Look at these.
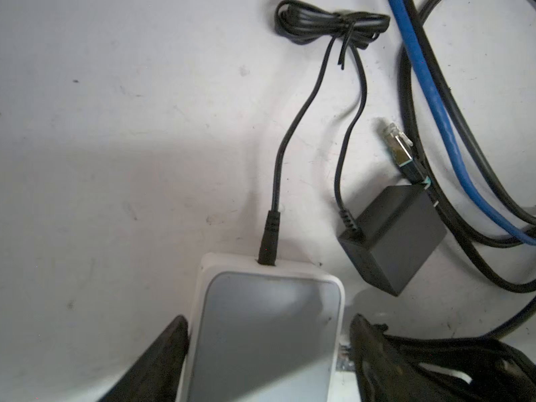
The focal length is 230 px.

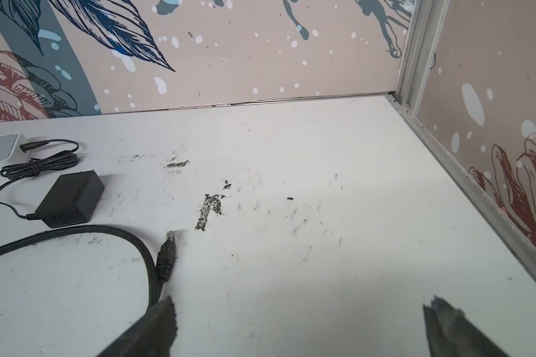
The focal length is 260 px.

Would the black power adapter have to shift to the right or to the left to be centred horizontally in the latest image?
right
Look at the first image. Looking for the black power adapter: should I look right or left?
right
